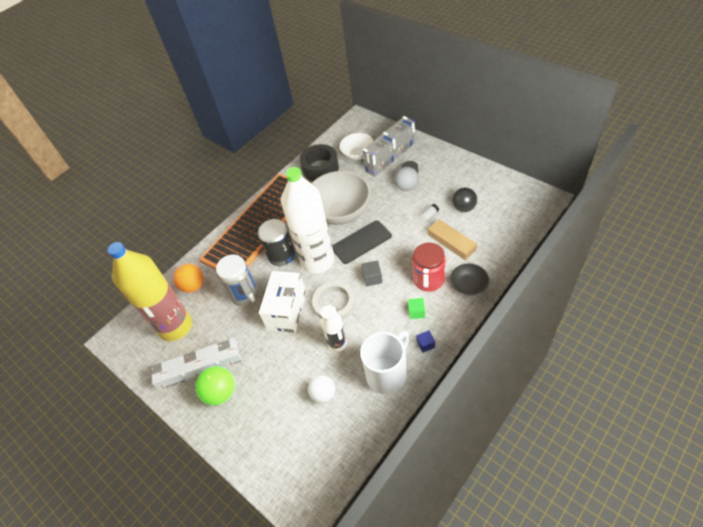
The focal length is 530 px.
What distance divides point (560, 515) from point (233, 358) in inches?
49.91

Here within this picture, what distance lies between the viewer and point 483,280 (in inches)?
49.74

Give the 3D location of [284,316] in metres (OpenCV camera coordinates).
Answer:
(-0.152, 0.120, 1.191)

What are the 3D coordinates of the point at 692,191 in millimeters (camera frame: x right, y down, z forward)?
(1602, -337, 2484)

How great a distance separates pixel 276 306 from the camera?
1201mm

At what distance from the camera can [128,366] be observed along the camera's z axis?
49.05 inches

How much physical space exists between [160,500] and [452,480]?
1.101m

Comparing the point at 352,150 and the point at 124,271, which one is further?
the point at 352,150

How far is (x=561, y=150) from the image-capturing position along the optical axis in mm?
1329

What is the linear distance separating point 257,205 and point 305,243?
31.1 centimetres

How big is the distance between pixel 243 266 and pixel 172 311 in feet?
0.622

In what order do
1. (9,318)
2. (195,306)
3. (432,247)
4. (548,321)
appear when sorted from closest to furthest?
(432,247) < (195,306) < (548,321) < (9,318)

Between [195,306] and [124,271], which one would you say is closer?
[124,271]

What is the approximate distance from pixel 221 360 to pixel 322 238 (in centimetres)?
36.2

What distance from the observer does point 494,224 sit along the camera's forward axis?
1.374 metres

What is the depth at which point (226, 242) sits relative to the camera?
141.8 centimetres

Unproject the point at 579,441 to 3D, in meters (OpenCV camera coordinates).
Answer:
(0.812, 0.634, 1.881)

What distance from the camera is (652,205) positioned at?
246.5 centimetres

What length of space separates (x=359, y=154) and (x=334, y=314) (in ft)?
2.134

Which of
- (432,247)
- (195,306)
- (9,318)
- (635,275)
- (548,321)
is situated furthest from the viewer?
(9,318)

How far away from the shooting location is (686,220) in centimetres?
239.3

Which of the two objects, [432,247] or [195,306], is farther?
[195,306]

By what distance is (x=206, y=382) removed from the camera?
1115mm
